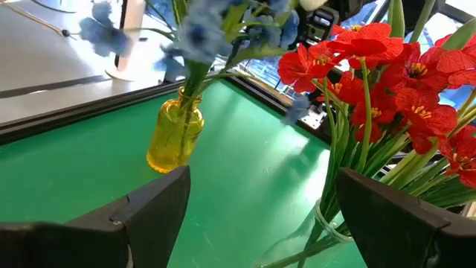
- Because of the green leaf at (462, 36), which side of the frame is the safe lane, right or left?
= left
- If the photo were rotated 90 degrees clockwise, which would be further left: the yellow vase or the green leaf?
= the yellow vase
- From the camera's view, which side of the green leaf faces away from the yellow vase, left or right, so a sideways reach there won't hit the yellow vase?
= right
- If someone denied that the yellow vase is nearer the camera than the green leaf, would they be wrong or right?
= right
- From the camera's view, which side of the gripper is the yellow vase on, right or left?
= left
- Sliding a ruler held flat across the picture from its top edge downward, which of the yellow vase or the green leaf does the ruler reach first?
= the green leaf
